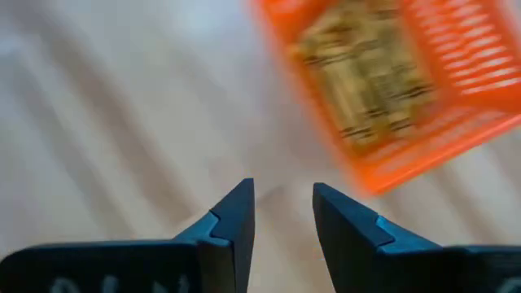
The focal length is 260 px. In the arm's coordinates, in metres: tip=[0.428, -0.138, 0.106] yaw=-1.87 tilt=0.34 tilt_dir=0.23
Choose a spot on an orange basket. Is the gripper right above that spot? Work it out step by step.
Orange basket: at (464, 39)
Going straight down, the gripper lands at: (301, 161)
Offset right in the picture ≈ 0.105 m
Offset up in the picture ≈ 0.085 m
Picture right, in the arm's axes = (cos(yaw), sin(yaw)) = (cos(-1.87), sin(-1.87)) = (-0.295, -0.956)
Picture up, in the arm's axes = (-sin(yaw), cos(yaw)) = (0.956, -0.295)
Move = offset right · picture right + offset up · picture up = 0.105 · (-0.295, -0.956) + 0.085 · (0.956, -0.295) = (0.050, -0.125) m
New position = tip + move = (0.428, -0.138) + (0.050, -0.125) = (0.478, -0.263) m
Length of the move = √(0.050² + (-0.125)²) = 0.135 m
Lined up (within 0.02 m)? 0.135 ≥ 0.02, so no
